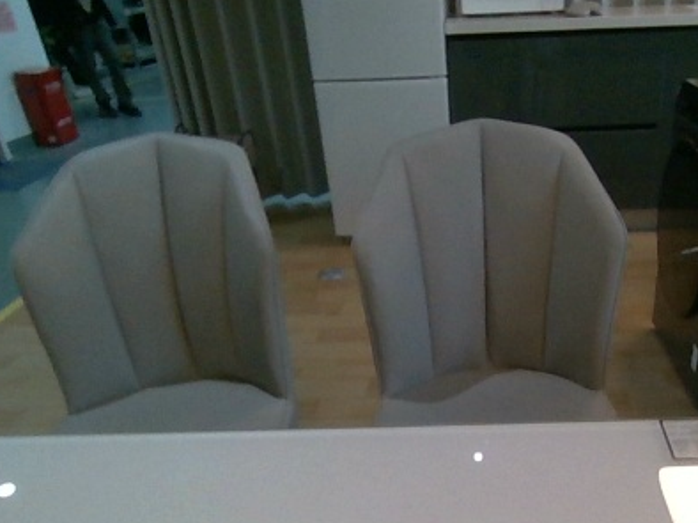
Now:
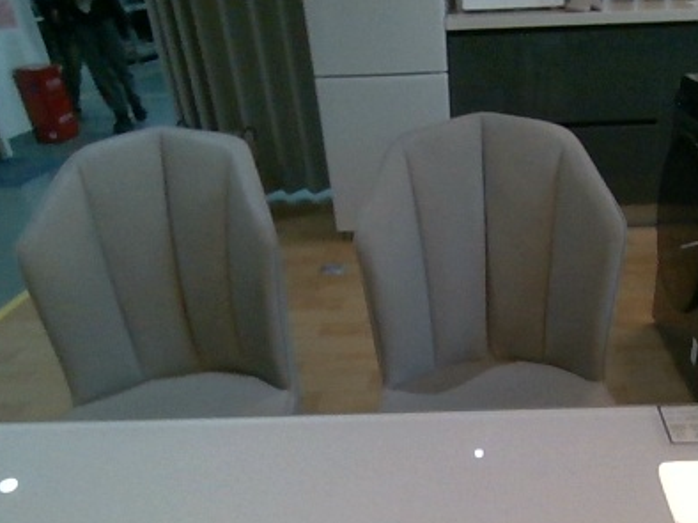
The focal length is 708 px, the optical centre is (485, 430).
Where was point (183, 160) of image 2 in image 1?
[179, 167]
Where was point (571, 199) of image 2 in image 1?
[571, 206]
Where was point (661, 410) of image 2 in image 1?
[663, 424]
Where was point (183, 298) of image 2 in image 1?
[179, 306]
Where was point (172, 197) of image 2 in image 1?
[168, 204]
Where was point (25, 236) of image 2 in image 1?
[19, 243]
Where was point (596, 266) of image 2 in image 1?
[596, 274]
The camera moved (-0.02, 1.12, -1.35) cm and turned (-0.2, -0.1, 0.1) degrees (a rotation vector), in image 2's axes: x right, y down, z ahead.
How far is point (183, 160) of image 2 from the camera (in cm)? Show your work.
Match in image 1: (179, 167)
Lens distortion: small
With the camera's turn undone = (179, 167) rotated by (0.2, 0.1, -0.1) degrees = (180, 165)
Disparity in y = 165 − 160 = 5 px, too small to triangulate
Depth by eye ≈ 113.5 cm
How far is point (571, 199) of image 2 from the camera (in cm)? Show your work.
Match in image 1: (571, 206)
Lens distortion: small
With the camera's turn undone = (571, 206) rotated by (0.2, 0.1, -0.1) degrees = (572, 203)
Disparity in y = 203 − 199 = 4 px, too small to triangulate
Depth by eye ≈ 115.4 cm
